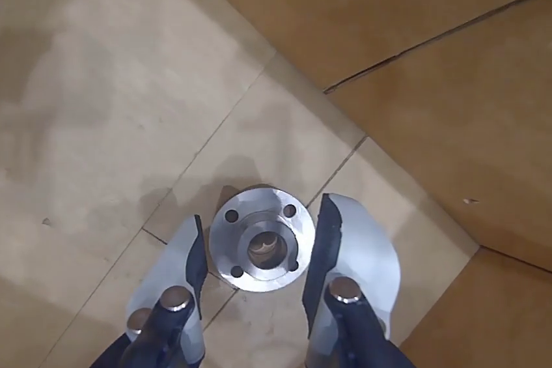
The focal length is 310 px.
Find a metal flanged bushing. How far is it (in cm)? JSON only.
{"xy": [262, 233], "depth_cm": 15.9}
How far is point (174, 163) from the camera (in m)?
0.149
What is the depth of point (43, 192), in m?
0.144
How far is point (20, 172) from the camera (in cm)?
14.0
